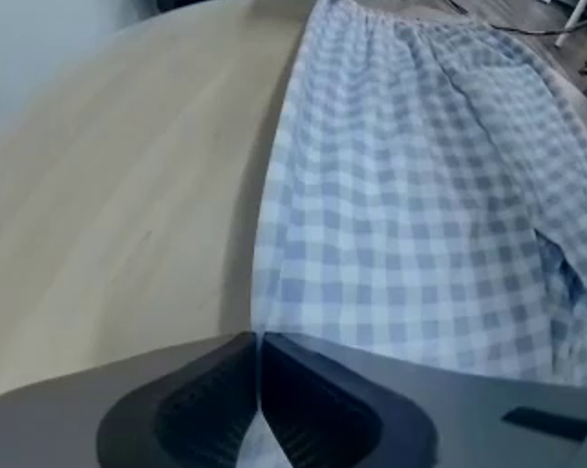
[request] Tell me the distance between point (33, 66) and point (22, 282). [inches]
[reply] 30.5
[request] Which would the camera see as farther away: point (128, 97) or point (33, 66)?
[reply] point (33, 66)
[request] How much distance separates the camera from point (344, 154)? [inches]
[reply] 7.7
